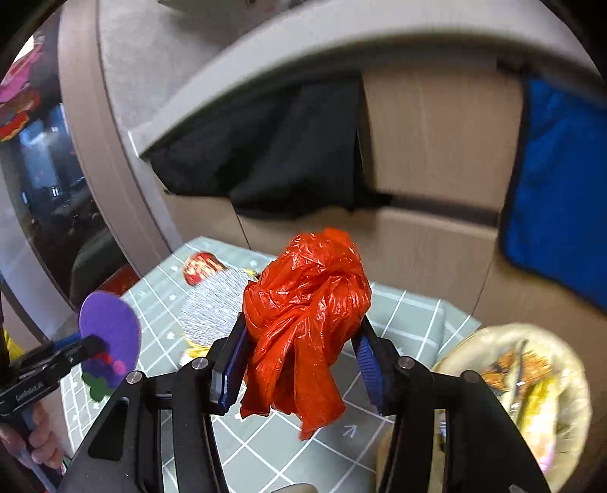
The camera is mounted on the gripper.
What's the distance from my viewpoint to point (210, 68)?
Answer: The camera is 22.2 cm from point (210, 68).
Is distance camera to point (238, 430) smaller than 30 cm?
Answer: Yes
What distance is point (176, 358) from the camera at?
Answer: Depth: 27.1 cm.
What's the range from the camera to point (377, 354)?
Answer: Looks like 7.9 cm.
Point (377, 354) and point (130, 318): distance?
Answer: Roughly 20.8 cm.
